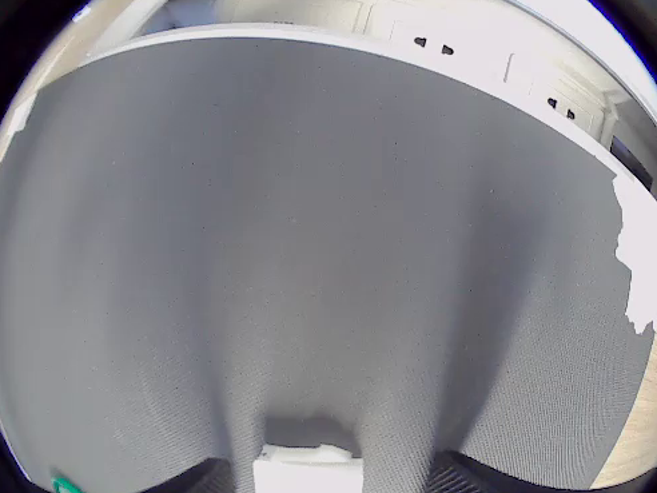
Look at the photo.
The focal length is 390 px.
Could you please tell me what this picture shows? It shows a wide, fisheye view of a large grey surface with a white edge, with a white object at the bottom centre.
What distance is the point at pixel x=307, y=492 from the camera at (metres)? The point at pixel x=307, y=492 sits 0.065 m from the camera.
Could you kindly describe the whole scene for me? A mostly bare grey surface with a white rim fills the view, with soft shadows falling across it. A white object sits at the bottom centre between dark shapes, and a bit of something green shows at the lower left. Beyond the far edge there are pale panels with small dark slots, and there is an irregular white patch on the right.
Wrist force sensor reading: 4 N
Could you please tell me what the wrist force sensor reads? The wrist force sensor reads 4 N.
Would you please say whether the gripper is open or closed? It appears to be open.
